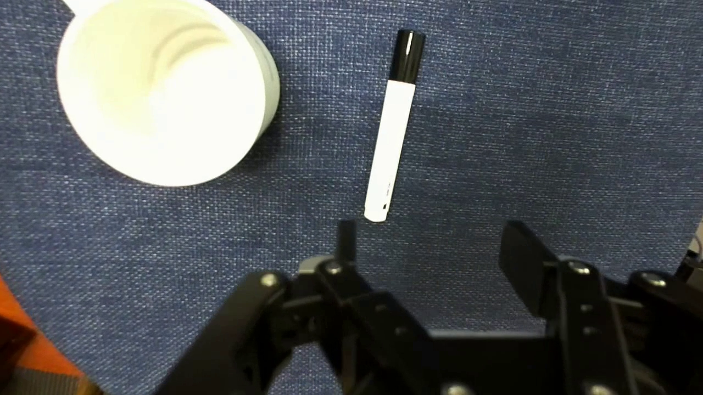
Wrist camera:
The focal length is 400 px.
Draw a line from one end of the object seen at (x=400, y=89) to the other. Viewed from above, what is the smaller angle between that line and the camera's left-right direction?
80°
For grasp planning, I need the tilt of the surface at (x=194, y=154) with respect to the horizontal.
69°
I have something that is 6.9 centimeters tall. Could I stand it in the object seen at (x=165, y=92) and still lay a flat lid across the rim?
yep
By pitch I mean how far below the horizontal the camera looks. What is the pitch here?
71°
